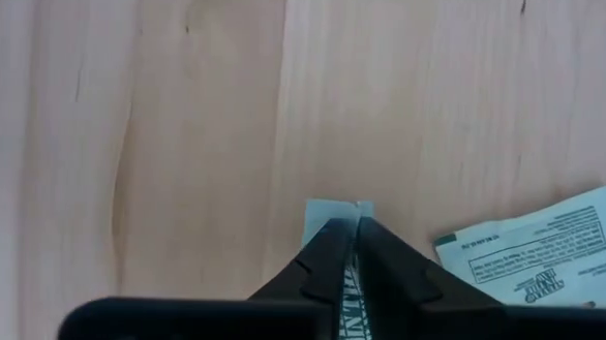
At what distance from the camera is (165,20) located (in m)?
0.10

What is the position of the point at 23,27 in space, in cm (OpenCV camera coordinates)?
(-8.0, -4.1, 9.7)

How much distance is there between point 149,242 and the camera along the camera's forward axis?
0.10 metres

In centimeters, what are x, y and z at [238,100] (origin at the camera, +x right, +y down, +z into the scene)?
(-1.8, -2.0, 9.7)

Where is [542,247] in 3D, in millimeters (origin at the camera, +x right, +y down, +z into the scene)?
(68, 22, 93)

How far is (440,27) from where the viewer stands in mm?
94

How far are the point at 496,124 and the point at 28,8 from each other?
138mm

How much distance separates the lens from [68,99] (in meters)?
0.10

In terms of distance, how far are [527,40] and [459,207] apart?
5.1 centimetres

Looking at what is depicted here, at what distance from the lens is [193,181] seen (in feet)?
0.31

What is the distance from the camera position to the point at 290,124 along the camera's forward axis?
9.6 centimetres

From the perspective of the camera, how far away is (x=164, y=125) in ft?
0.32

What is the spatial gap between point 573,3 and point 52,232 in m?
0.17

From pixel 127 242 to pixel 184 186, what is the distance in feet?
0.08

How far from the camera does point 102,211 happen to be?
9.7 cm

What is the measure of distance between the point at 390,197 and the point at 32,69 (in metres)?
0.11

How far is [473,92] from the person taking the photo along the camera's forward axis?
0.311ft

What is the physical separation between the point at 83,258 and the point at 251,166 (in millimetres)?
58
